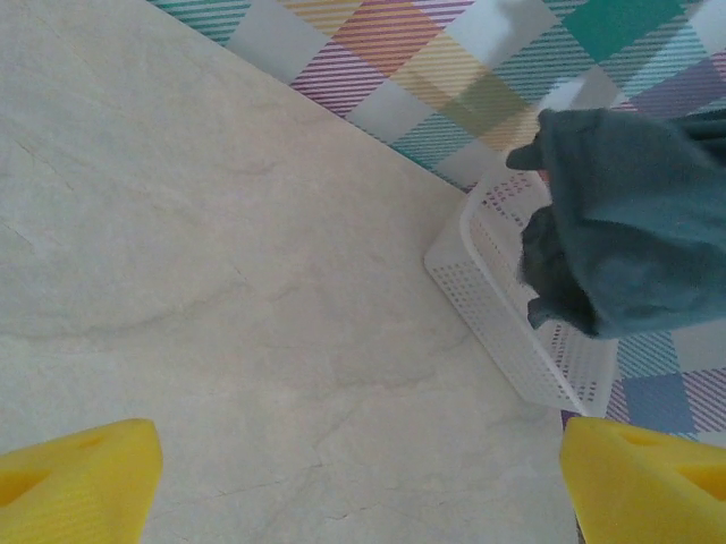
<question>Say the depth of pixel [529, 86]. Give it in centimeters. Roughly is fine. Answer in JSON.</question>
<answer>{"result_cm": 56}</answer>
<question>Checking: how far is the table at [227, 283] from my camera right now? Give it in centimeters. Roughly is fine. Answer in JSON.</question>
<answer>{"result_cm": 41}</answer>
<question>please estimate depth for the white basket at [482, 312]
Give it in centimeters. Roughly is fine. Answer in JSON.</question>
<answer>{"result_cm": 58}</answer>
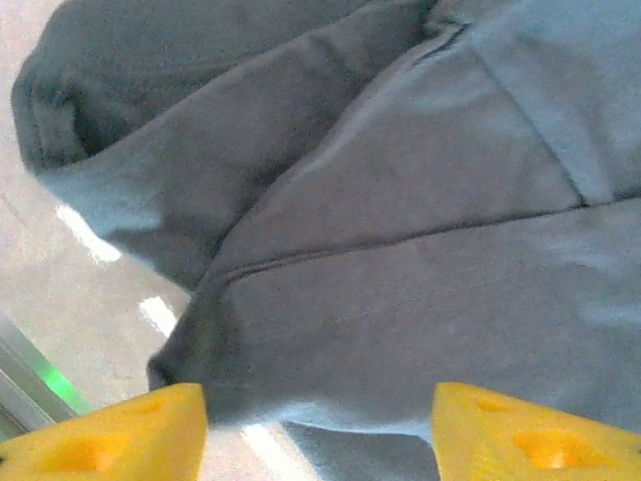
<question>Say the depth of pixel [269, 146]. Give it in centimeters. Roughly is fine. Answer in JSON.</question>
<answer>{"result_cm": 15}</answer>
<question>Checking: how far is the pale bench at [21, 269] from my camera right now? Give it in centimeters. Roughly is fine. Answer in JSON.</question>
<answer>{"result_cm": 15}</answer>
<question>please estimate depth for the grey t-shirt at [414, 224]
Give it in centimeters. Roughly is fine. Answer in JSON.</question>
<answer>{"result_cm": 16}</answer>
